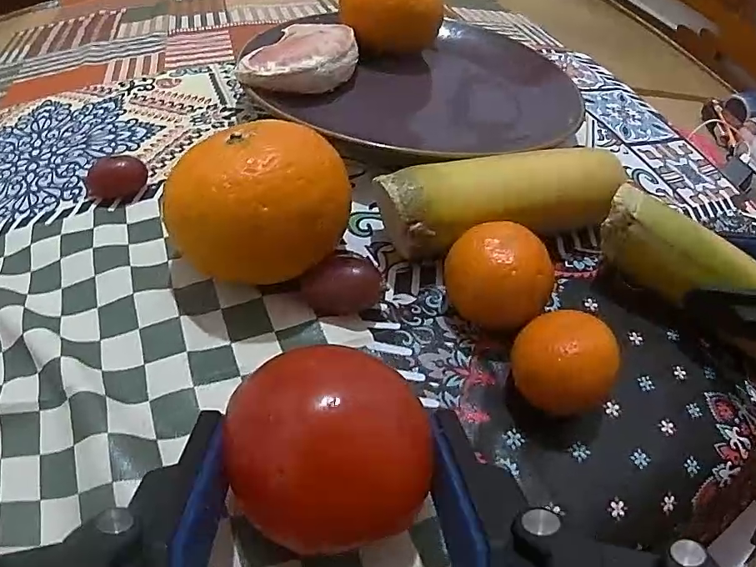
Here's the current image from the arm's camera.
Question: If a lamp at the camera lit two equally pale objects, which would get less light, the small dark red fruit at pixel 114,176 or the red tomato at pixel 327,439?
Answer: The small dark red fruit.

Question: Sorting the small dark red fruit at pixel 114,176 and the red tomato at pixel 327,439 by pixel x in ascending order, which comes first, the red tomato at pixel 327,439 or the small dark red fruit at pixel 114,176?
Answer: The small dark red fruit.

Question: Sweeping your gaze from the left side of the picture, which of the red tomato at pixel 327,439 or the small dark red fruit at pixel 114,176 would you notice earlier?
Answer: The small dark red fruit.

Question: If the small dark red fruit at pixel 114,176 and the red tomato at pixel 327,439 swapped places, would the small dark red fruit at pixel 114,176 look smaller to the camera afterward?
Answer: No.

Question: If a scanner read this picture from top to bottom, which of the small dark red fruit at pixel 114,176 or the red tomato at pixel 327,439 would get scanned last?
Answer: The red tomato.

